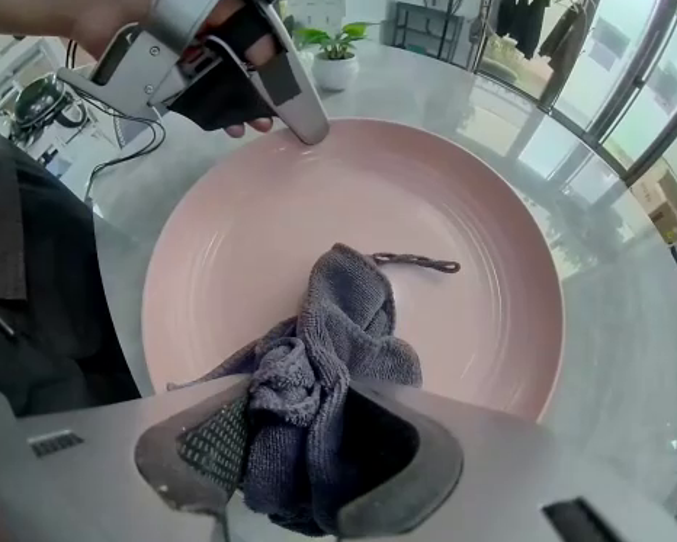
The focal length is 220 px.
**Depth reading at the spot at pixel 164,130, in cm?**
20.4

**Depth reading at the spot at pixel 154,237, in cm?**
14.5

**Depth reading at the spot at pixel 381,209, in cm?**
15.8

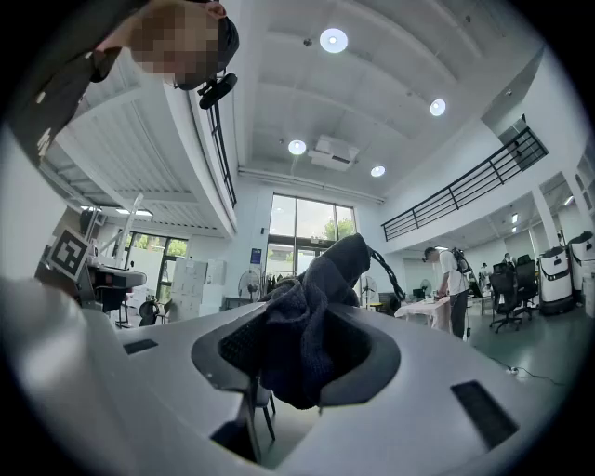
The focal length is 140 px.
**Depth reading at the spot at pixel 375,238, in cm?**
519.4

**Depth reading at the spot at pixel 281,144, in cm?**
442.5

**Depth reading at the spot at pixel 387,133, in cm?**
373.9

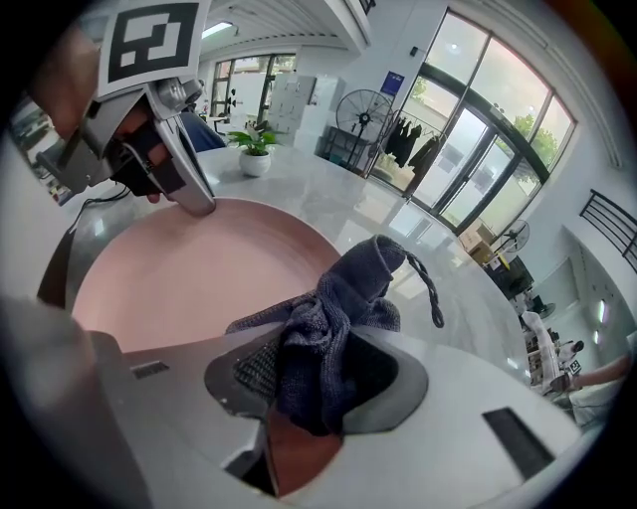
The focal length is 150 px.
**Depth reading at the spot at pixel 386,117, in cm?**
190.1

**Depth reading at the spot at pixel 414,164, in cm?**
227.9

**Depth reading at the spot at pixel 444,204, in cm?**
261.0

